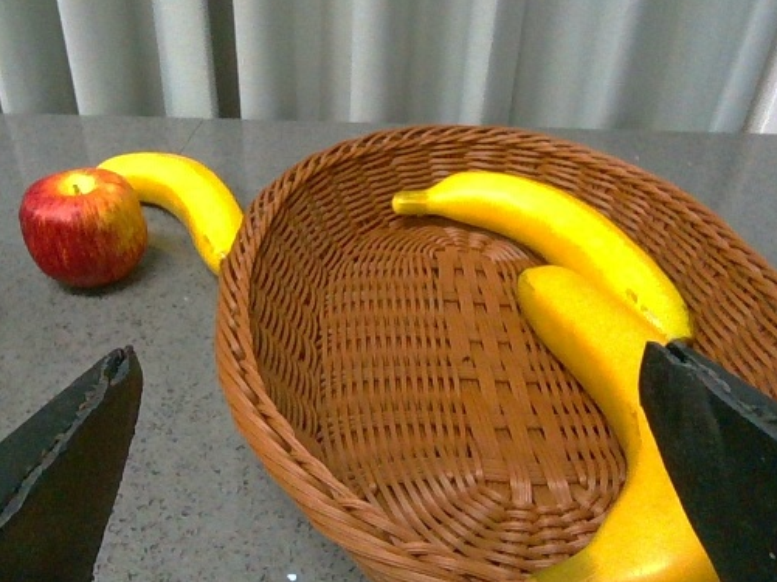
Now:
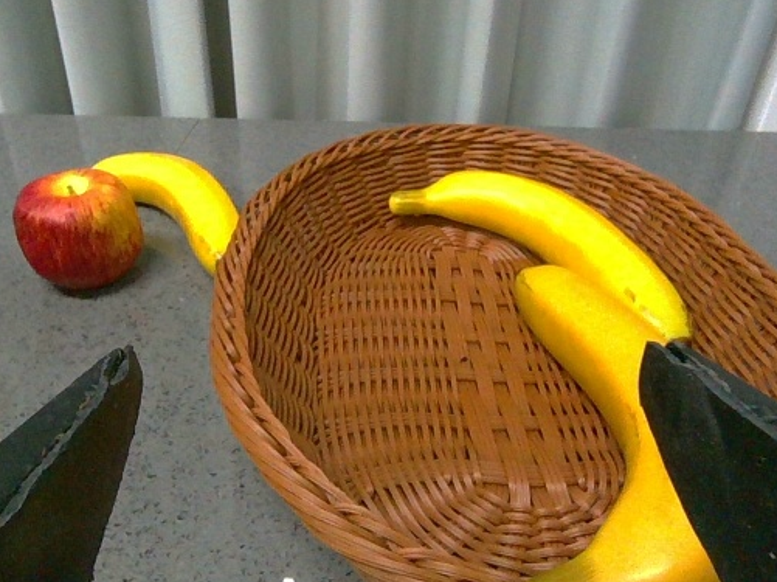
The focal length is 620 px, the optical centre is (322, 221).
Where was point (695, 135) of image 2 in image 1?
[698, 137]
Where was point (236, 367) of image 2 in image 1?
[241, 364]
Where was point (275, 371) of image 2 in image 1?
[279, 369]
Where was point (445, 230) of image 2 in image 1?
[448, 230]
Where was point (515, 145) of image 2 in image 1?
[518, 146]
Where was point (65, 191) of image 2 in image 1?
[71, 190]
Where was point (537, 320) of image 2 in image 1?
[539, 320]
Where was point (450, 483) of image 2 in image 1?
[452, 480]
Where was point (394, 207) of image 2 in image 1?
[397, 207]
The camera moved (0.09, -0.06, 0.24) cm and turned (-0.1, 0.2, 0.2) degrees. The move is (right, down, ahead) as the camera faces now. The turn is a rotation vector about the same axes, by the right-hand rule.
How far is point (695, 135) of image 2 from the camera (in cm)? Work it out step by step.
In image 1: (698, 137)
Lens distortion: small
With the camera's turn undone = (698, 137) rotated by (0.1, -0.2, -0.2) degrees = (695, 135)
Parallax in x = 695 − 695 = 0 px, too small to triangulate
Estimated depth ≈ 60.7 cm
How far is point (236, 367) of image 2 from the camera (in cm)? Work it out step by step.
In image 1: (241, 364)
Lens distortion: small
With the camera's turn undone = (241, 364) rotated by (0.1, -0.2, -0.2) degrees = (239, 363)
Parallax in y = 363 − 367 = -4 px, too small to triangulate
Estimated depth ≈ 22.6 cm
